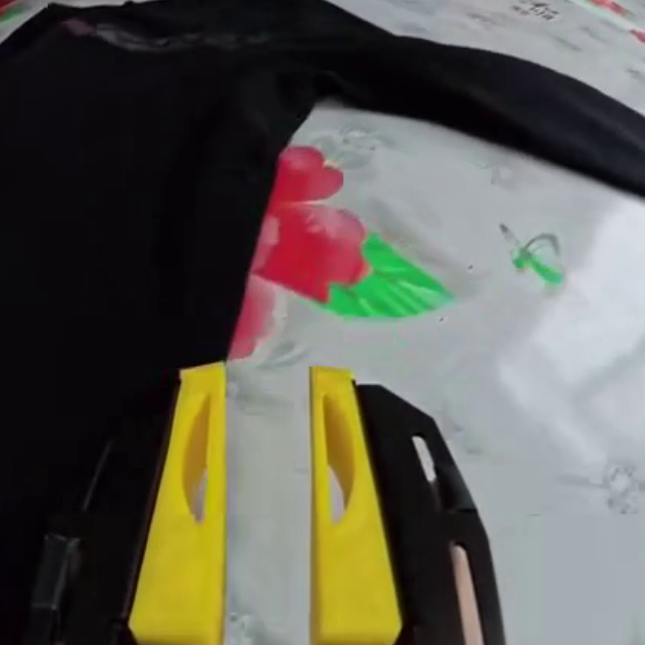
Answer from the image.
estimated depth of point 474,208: 29.1 centimetres.
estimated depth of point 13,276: 21.7 centimetres.
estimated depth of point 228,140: 27.8 centimetres.
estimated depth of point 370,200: 28.3 centimetres.
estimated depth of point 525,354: 23.7 centimetres.
